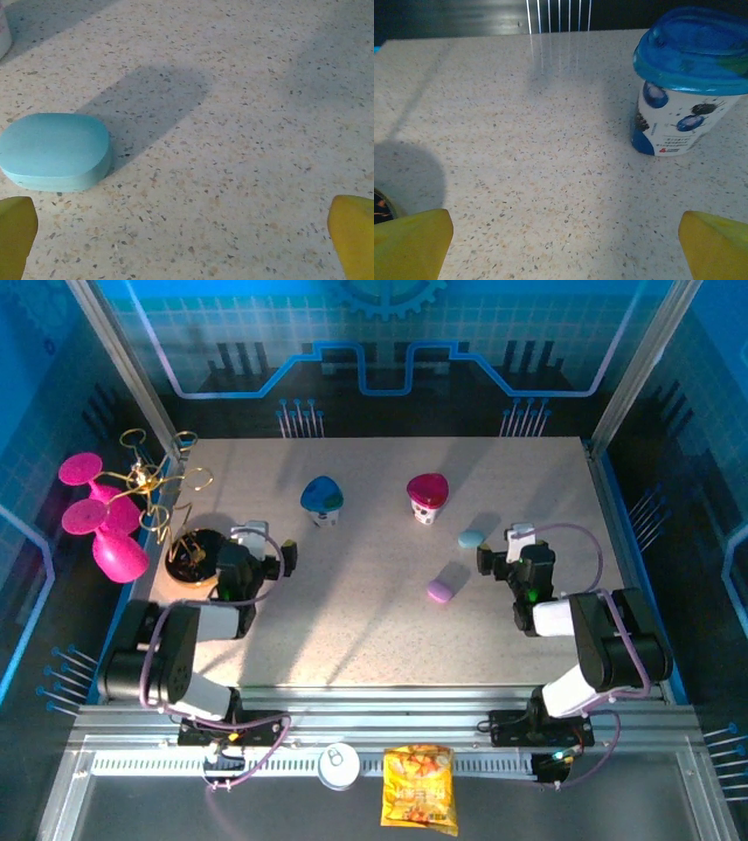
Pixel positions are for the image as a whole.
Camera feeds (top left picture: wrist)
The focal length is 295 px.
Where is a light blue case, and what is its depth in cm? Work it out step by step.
Location: (54, 150)
Endpoints: (53, 113), (53, 191)
Size in the image = 191 - 113 = 78 px
Physical size ≈ 4.3 cm
Depth = focal length * physical size / size in the image = 295 * 4.3 / 78 = 16.3 cm
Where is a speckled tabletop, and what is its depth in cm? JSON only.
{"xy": [251, 70], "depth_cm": 23.5}
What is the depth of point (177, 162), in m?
0.179
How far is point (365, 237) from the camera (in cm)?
7.6
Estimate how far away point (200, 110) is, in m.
0.206
